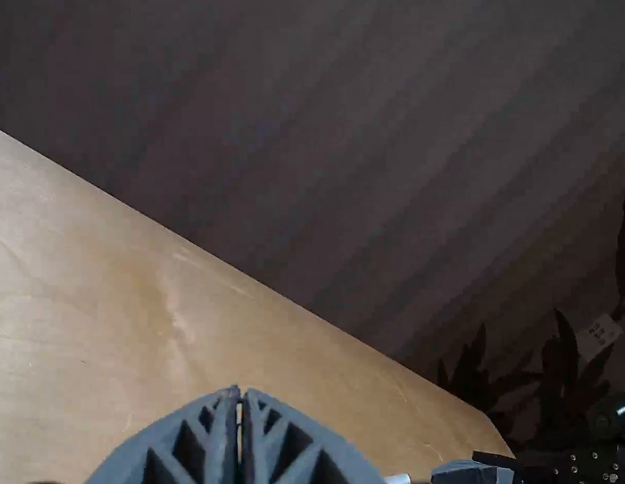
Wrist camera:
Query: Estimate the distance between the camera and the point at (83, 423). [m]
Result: 0.256 metres.
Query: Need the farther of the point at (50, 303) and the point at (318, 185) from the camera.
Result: The point at (318, 185).
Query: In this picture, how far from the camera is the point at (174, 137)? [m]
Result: 1.034 metres.
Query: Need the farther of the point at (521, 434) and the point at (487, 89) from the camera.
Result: The point at (521, 434).
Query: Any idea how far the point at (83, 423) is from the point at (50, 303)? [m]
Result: 0.089 metres.
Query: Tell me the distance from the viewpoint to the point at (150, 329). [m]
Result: 0.367 metres.
